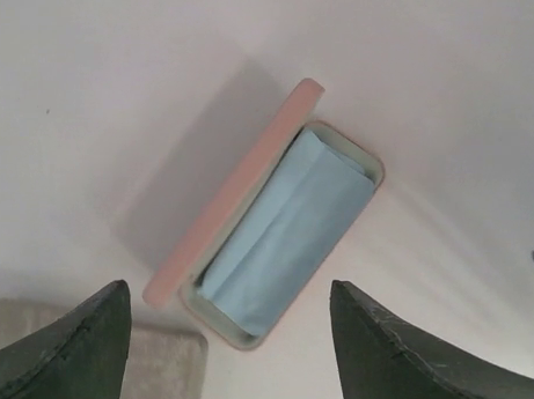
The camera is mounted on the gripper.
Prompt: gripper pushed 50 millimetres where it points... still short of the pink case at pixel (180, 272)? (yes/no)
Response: Yes

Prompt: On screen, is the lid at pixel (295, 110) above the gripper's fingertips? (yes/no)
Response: Yes

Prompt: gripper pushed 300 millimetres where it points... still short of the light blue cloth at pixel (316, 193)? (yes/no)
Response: No

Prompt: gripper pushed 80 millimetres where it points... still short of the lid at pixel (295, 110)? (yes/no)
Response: Yes

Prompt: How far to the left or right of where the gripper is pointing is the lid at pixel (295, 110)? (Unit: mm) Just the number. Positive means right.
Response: 36

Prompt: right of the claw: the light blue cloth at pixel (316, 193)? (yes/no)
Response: Yes

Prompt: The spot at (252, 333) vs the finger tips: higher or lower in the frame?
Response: Lower

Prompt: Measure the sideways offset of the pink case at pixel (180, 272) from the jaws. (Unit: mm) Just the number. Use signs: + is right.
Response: -29

